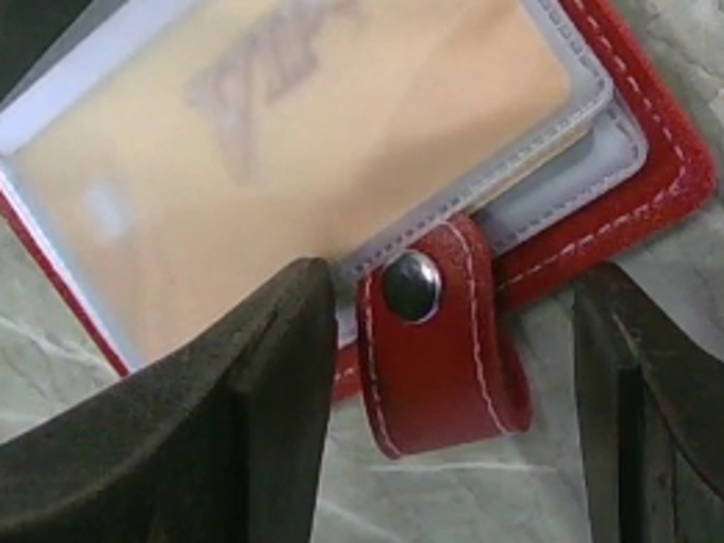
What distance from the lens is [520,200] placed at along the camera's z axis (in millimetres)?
140

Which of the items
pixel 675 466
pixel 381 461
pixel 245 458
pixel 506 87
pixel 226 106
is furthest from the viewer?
pixel 381 461

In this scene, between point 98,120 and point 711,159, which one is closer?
point 711,159

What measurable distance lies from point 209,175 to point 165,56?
0.018m

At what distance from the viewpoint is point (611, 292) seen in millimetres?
124

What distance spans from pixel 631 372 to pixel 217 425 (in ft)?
0.120

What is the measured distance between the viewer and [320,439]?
0.142 meters

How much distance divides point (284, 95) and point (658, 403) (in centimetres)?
7.4

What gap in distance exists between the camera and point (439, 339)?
0.474 ft

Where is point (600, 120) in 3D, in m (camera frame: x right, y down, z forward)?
(0.029, -0.018, 0.129)

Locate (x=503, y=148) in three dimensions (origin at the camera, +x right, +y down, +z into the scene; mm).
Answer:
(18, -15, 134)

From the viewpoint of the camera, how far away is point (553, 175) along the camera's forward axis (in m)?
0.136

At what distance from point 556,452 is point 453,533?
2.5 cm

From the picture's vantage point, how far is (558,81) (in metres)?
0.127

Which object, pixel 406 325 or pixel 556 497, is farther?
pixel 556 497

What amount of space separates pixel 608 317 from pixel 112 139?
82 mm

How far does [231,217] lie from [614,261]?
54mm

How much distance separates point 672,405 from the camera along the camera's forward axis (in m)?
0.090

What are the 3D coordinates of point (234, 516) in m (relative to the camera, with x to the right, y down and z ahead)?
(-0.010, 0.020, 0.097)

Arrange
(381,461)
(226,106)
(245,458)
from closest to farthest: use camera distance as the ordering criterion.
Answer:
(245,458), (226,106), (381,461)

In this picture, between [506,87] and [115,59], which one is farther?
[115,59]

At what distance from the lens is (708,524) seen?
0.060 metres

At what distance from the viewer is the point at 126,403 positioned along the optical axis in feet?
0.327
